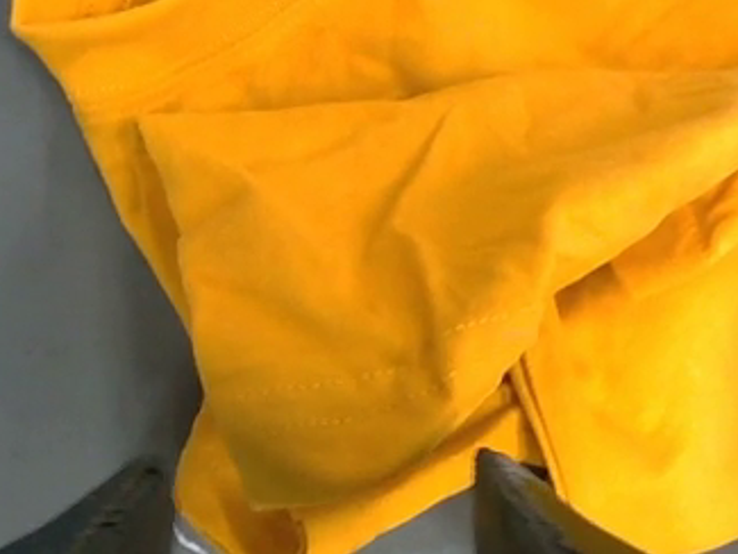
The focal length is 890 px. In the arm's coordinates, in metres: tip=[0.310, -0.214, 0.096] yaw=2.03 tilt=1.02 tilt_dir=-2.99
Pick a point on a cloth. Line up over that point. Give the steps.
Cloth: at (512, 132)
Where the gripper would land: (276, 469)
Error right in the image ≈ 0.056 m
Error up in the image ≈ 0.072 m
Image right, in the arm's axes = (cos(yaw), sin(yaw)) = (cos(2.03), sin(2.03)) = (-0.443, 0.896)
Image up, in the arm's axes = (-sin(yaw), cos(yaw)) = (-0.896, -0.443)
Move = error right × image right + error up × image up = 0.056 × (-0.443, 0.896) + 0.072 × (-0.896, -0.443) = (-0.089, 0.018) m
Goal = tip + move = (0.310, -0.214) + (-0.089, 0.018) = (0.221, -0.196) m
Distance to move = √((-0.089)² + 0.018²) = 0.091 m
Lined up already (within 0.02 m)? 0.091 ≥ 0.02, so no
